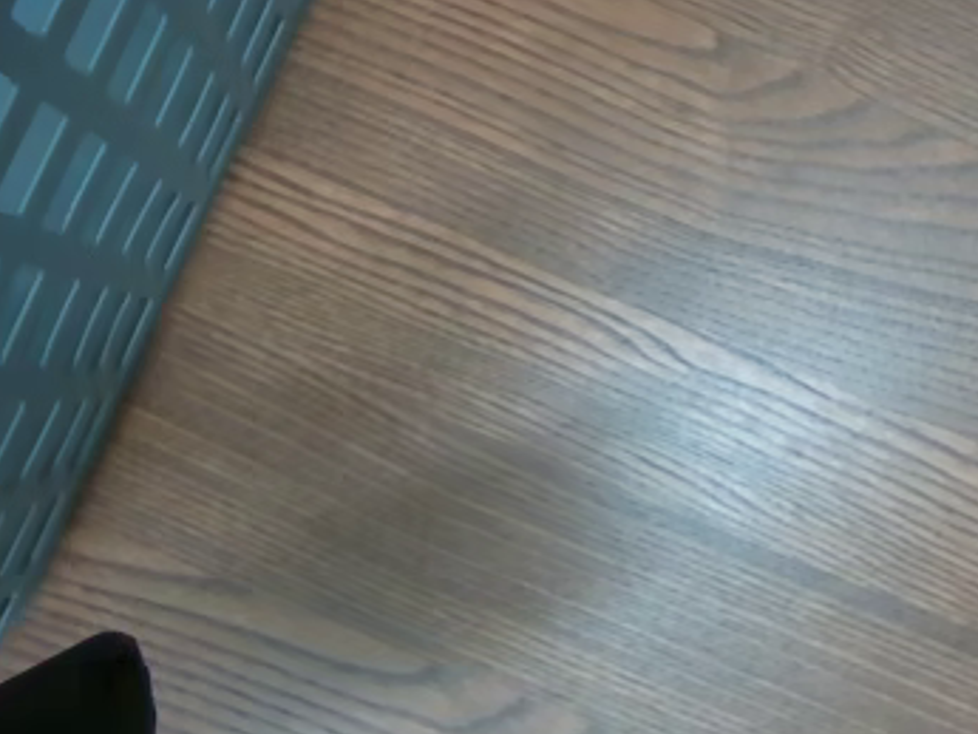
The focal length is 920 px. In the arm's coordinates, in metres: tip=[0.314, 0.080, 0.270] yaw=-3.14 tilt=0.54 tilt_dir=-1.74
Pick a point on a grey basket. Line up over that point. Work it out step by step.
Grey basket: at (7, 15)
Going straight down, the gripper lands at: (545, 498)
Gap right in the image ≈ -0.112 m
Gap up in the image ≈ 0.106 m
Image right, in the arm's axes = (cos(yaw), sin(yaw)) = (cos(-3.14), sin(-3.14)) = (-1.000, -0.002)
Image up, in the arm's axes = (-sin(yaw), cos(yaw)) = (0.002, -1.000)
Move = gap right * image right + gap up * image up = -0.112 * (-1.000, -0.002) + 0.106 * (0.002, -1.000) = (0.112, -0.106) m
New position = tip + move = (0.314, 0.080) + (0.112, -0.106) = (0.426, -0.026) m
Length of the move = sqrt(0.112^2 + (-0.106)^2) = 0.154 m
Already lined up (within 0.02 m)? 0.154 >= 0.02, so no
